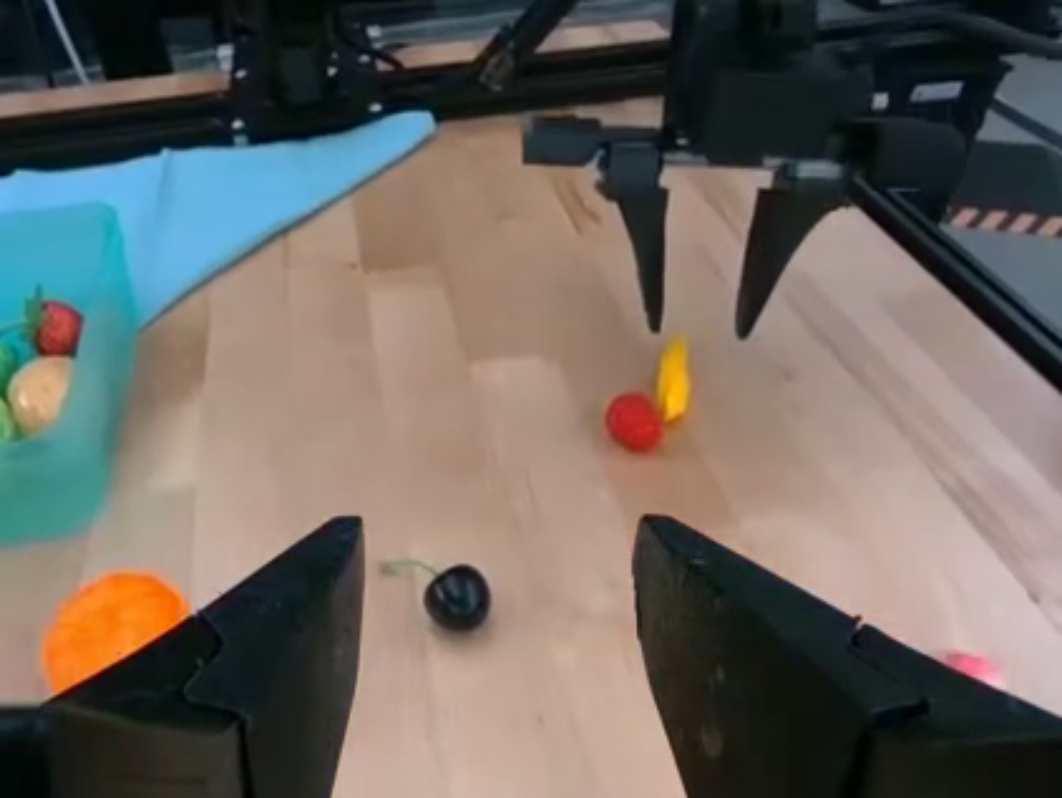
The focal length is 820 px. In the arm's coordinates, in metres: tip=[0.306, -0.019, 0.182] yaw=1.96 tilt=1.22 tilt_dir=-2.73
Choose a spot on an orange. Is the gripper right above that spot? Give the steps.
Orange: pixel (124, 612)
Where the gripper would land: below the image
Gap right in the image ≈ -0.126 m
Gap up in the image ≈ 0.098 m
Image right, in the arm's axes = (cos(yaw), sin(yaw)) = (cos(1.96), sin(1.96)) = (-0.379, 0.925)
Image up, in the arm's axes = (-sin(yaw), cos(yaw)) = (-0.925, -0.379)
Move = gap right * image right + gap up * image up = -0.126 * (-0.379, 0.925) + 0.098 * (-0.925, -0.379) = (-0.043, -0.154) m
New position = tip + move = (0.306, -0.019) + (-0.043, -0.154) = (0.263, -0.173) m
Distance to move = sqrt((-0.043)^2 + (-0.154)^2) = 0.160 m
Lined up (within 0.02 m)? 0.160 >= 0.02, so no
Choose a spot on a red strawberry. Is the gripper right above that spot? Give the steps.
Red strawberry: pixel (632, 414)
Where the gripper would land: below the image
Gap right in the image ≈ 0.071 m
Gap up in the image ≈ 0.212 m
Image right, in the arm's axes = (cos(yaw), sin(yaw)) = (cos(1.96), sin(1.96)) = (-0.379, 0.925)
Image up, in the arm's axes = (-sin(yaw), cos(yaw)) = (-0.925, -0.379)
Move = gap right * image right + gap up * image up = 0.071 * (-0.379, 0.925) + 0.212 * (-0.925, -0.379) = (-0.223, -0.015) m
New position = tip + move = (0.306, -0.019) + (-0.223, -0.015) = (0.083, -0.034) m
Distance to move = sqrt((-0.223)^2 + (-0.015)^2) = 0.224 m
Lined up (within 0.02 m)? 0.224 >= 0.02, so no
